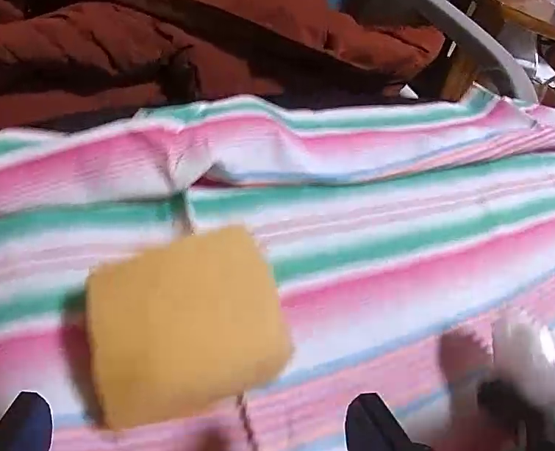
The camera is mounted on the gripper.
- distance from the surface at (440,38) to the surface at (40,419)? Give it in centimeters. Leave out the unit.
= 58.6
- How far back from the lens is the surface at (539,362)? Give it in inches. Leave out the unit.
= 7.2
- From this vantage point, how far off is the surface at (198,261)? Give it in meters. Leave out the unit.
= 0.154
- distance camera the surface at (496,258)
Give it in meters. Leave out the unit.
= 0.267
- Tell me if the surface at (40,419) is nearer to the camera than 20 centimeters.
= Yes.
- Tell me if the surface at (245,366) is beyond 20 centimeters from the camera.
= No.
